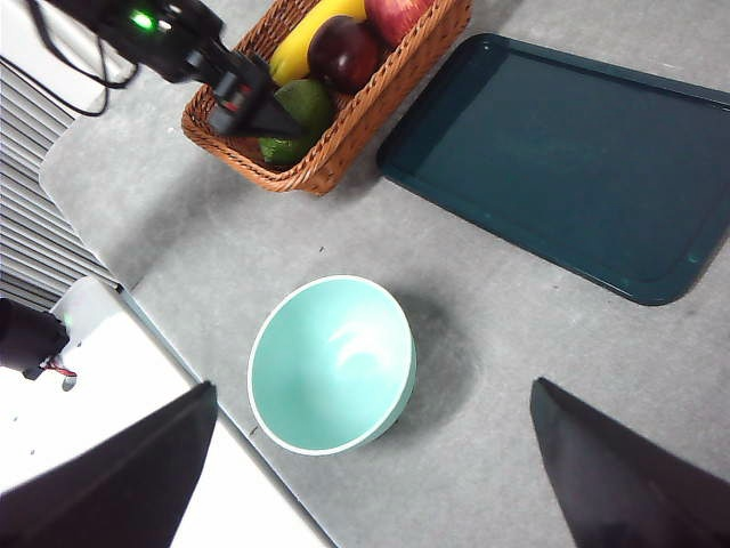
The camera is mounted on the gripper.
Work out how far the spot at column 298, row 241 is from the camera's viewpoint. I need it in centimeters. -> Maybe 47 cm.
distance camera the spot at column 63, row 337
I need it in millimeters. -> Roughly 519 mm.
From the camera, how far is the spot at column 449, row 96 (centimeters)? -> 46 cm, roughly.
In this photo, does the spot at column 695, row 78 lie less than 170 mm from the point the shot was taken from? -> no
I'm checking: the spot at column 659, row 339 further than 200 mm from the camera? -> yes
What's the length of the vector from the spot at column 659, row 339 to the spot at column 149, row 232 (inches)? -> They're about 19 in apart.
